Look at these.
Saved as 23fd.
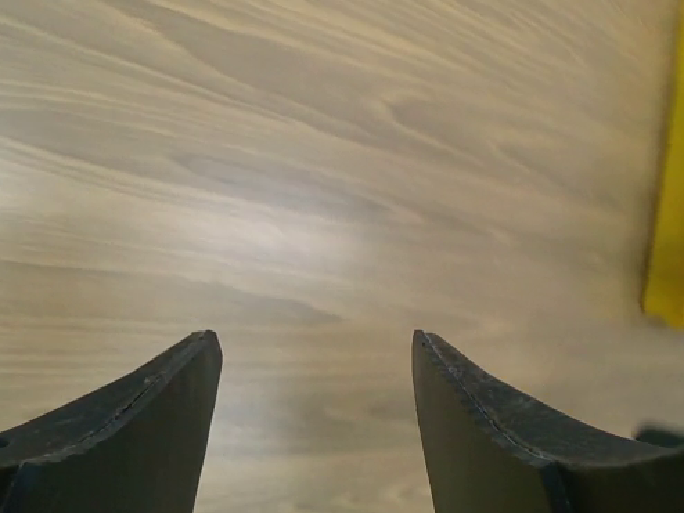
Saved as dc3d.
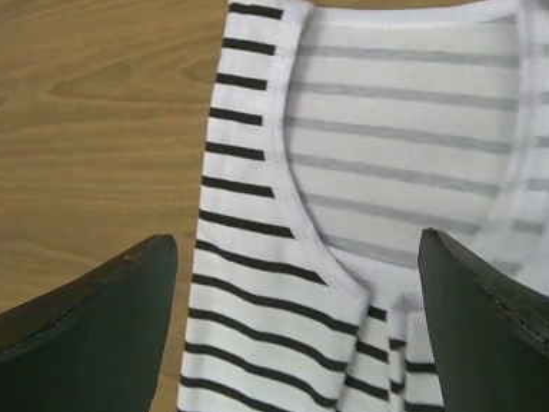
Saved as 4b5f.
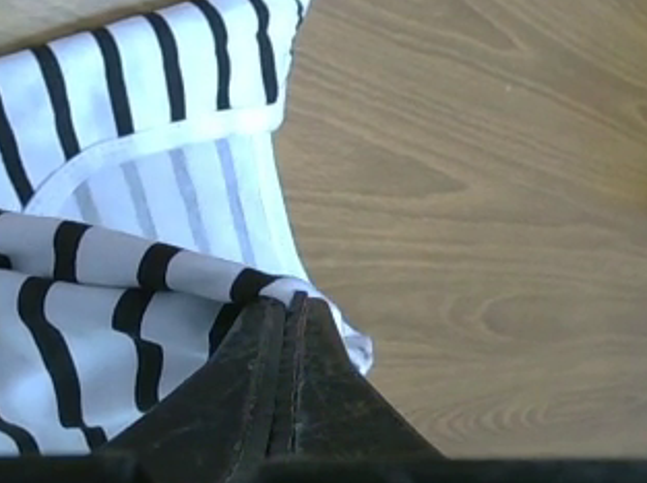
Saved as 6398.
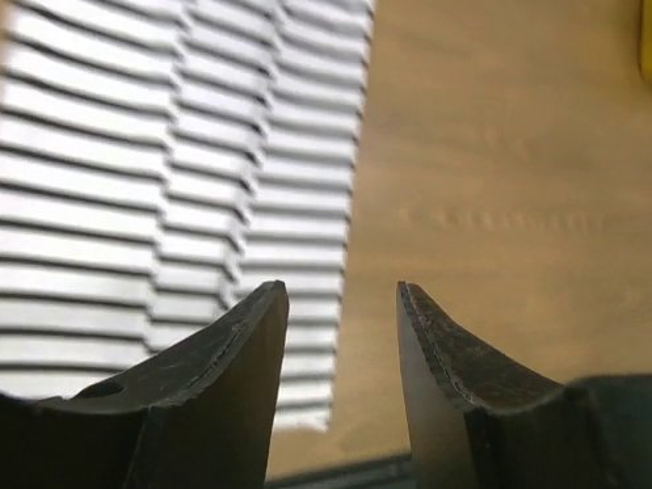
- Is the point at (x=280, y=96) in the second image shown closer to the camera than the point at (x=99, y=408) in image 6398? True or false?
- false
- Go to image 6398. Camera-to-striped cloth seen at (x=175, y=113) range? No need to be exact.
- 31cm
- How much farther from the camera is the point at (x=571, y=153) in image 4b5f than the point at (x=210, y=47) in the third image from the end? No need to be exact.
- 15cm
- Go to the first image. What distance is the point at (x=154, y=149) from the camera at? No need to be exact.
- 30cm
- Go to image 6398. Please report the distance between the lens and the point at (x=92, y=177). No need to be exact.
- 30cm
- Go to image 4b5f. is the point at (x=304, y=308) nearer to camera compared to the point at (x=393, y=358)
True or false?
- true
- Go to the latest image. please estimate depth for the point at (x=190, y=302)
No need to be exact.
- 32cm
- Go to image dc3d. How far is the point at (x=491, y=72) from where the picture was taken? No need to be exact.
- 22cm
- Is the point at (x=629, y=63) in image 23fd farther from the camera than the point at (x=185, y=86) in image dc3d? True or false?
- true
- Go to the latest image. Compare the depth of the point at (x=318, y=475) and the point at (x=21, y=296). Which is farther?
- the point at (x=318, y=475)
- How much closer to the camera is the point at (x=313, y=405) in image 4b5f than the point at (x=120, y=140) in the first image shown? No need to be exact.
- 20cm
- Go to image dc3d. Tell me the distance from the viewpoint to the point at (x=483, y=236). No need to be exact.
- 22cm
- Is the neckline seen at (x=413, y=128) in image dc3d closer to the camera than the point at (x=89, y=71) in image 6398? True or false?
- true
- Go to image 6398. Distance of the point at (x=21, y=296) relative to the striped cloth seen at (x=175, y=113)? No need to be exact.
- 13cm
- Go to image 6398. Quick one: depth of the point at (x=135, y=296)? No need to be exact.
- 31cm
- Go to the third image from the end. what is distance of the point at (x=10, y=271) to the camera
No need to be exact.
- 41cm
